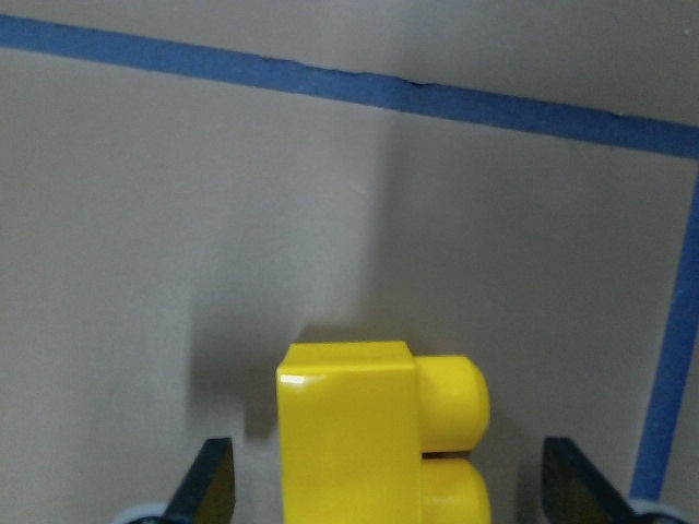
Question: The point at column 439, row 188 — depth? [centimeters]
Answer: 16.0

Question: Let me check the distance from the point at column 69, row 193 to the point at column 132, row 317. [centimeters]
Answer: 4.4

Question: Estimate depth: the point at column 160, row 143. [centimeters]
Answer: 16.1

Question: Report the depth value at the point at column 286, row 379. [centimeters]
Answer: 13.5

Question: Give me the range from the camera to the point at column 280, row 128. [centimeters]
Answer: 16.0

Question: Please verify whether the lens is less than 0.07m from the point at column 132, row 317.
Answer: no

